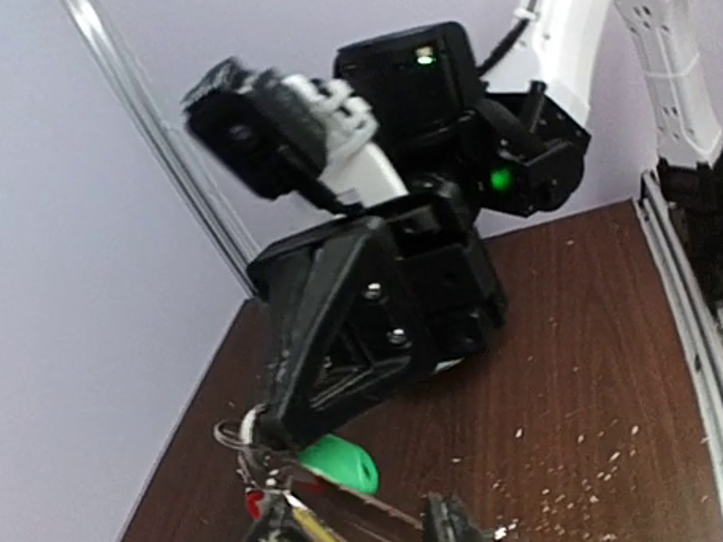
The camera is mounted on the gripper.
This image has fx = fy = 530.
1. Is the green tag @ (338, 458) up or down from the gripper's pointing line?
down
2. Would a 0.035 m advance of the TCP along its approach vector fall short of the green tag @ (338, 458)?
yes
